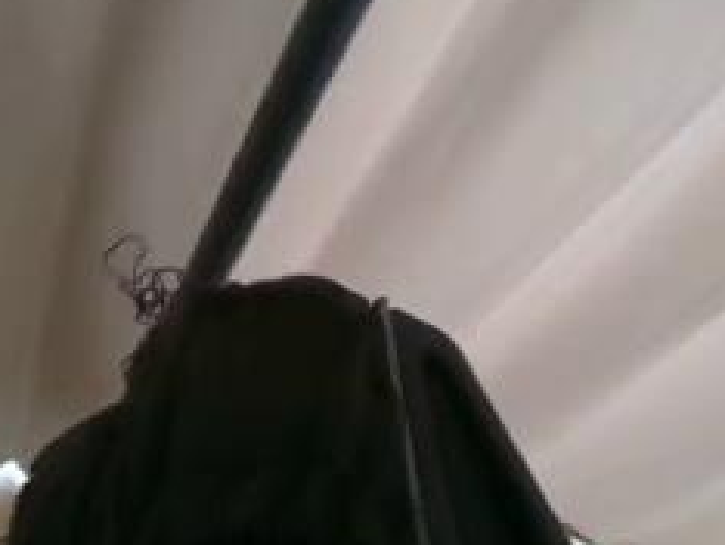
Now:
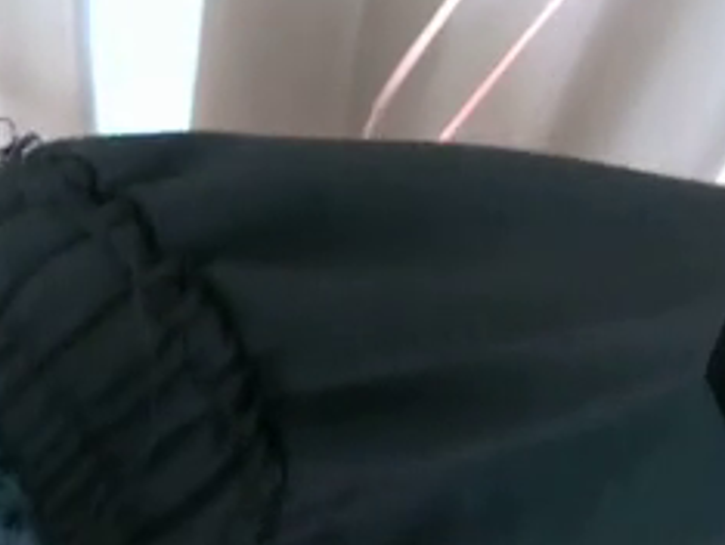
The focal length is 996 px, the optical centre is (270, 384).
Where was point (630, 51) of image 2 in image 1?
out of view
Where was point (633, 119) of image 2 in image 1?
[175, 4]
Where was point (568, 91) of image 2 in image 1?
out of view
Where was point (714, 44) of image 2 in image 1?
out of view
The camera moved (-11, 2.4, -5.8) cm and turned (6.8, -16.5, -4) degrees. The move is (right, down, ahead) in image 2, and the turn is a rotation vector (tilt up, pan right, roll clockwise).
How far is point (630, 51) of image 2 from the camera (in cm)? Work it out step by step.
Same point in image 1: out of view, so can't triangulate
Depth by eye ≈ 60.3 cm
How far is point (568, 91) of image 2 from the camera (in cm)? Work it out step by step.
Same point in image 1: out of view, so can't triangulate
Depth by eye ≈ 64.9 cm
